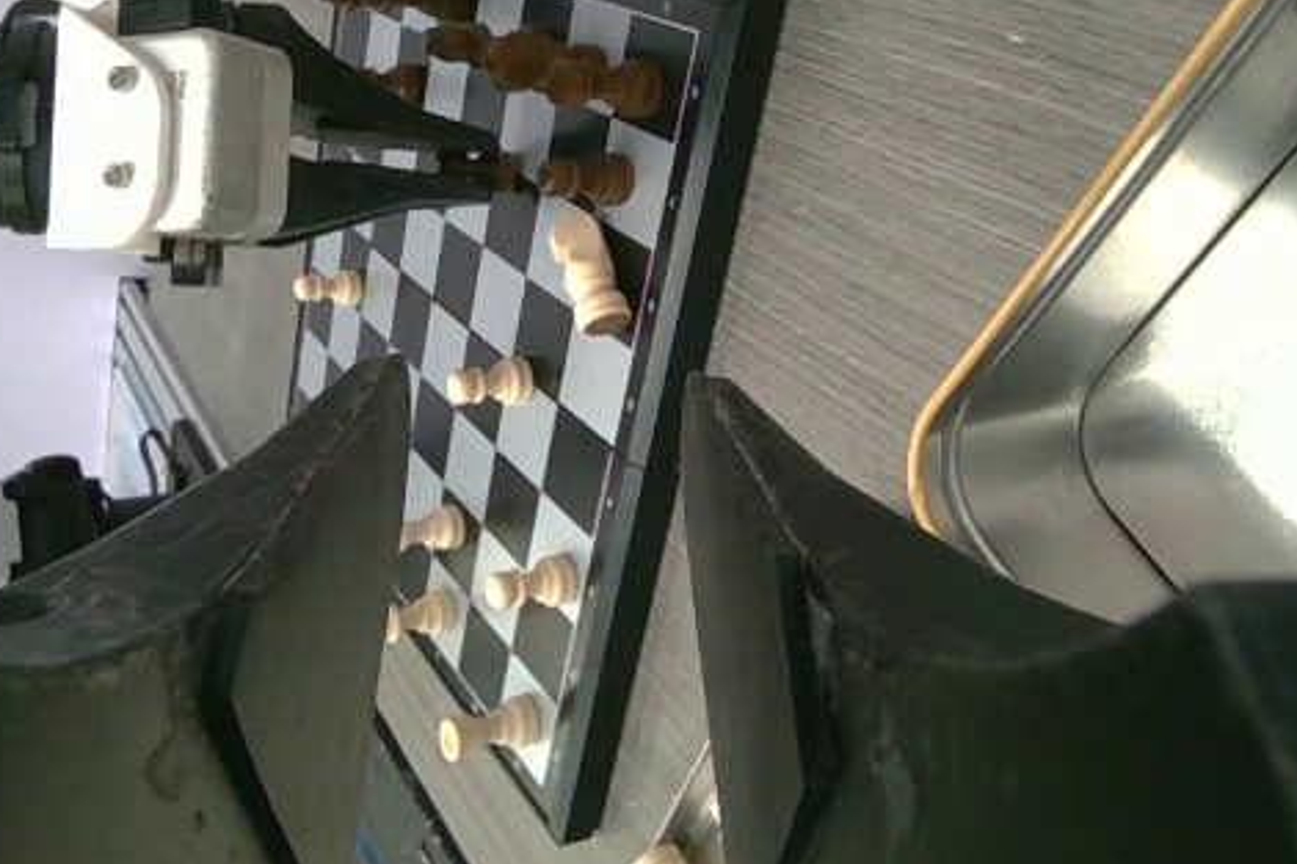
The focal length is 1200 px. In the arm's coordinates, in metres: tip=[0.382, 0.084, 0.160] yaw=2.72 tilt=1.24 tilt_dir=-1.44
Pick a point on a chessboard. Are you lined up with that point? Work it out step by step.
Chessboard: pixel (550, 467)
Going straight down, the gripper lands at: (1171, 369)
Error right in the picture ≈ -0.208 m
Error up in the picture ≈ -0.041 m
Picture right, in the arm's axes = (cos(yaw), sin(yaw)) = (cos(2.72), sin(2.72)) = (-0.912, 0.409)
Picture up, in the arm's axes = (-sin(yaw), cos(yaw)) = (-0.409, -0.912)
Move = error right × picture right + error up × picture up = -0.208 × (-0.912, 0.409) + (-0.041) × (-0.409, -0.912) = (0.206, -0.048) m
New position = tip + move = (0.382, 0.084) + (0.206, -0.048) = (0.588, 0.036) m
Length of the move = √(0.206² + (-0.048)²) = 0.212 m
Lined up (within 0.02 m)? 0.212 ≥ 0.02, so no
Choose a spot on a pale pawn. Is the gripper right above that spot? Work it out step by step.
Pale pawn: pixel (509, 724)
Going straight down, the gripper lands at: (1171, 369)
Error right in the picture ≈ -0.222 m
Error up in the picture ≈ -0.127 m
Picture right, in the arm's axes = (cos(yaw), sin(yaw)) = (cos(2.72), sin(2.72)) = (-0.912, 0.409)
Picture up, in the arm's axes = (-sin(yaw), cos(yaw)) = (-0.409, -0.912)
Move = error right × picture right + error up × picture up = -0.222 × (-0.912, 0.409) + (-0.127) × (-0.409, -0.912) = (0.254, 0.025) m
New position = tip + move = (0.382, 0.084) + (0.254, 0.025) = (0.636, 0.109) m
Length of the move = √(0.254² + 0.025²) = 0.255 m
Lined up (within 0.02 m)? 0.255 ≥ 0.02, so no
